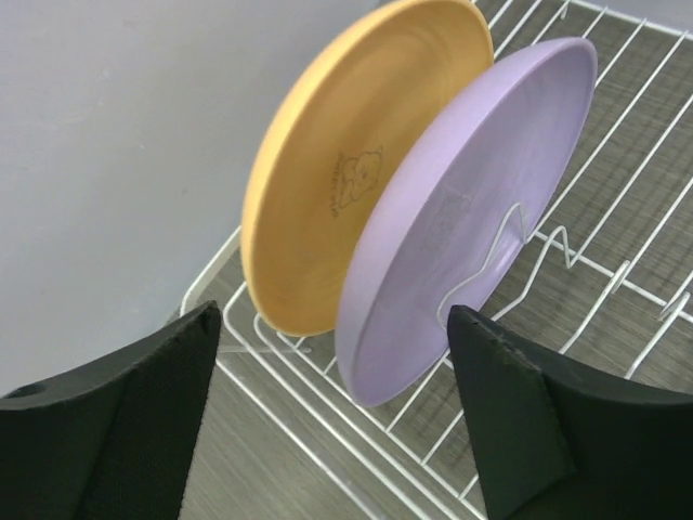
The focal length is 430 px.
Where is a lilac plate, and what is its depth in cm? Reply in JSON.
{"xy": [494, 152], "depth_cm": 20.2}
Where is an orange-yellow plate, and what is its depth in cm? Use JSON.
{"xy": [360, 107], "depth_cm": 21.5}
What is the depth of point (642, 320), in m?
0.276
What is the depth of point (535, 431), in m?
0.085
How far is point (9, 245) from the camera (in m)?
0.269
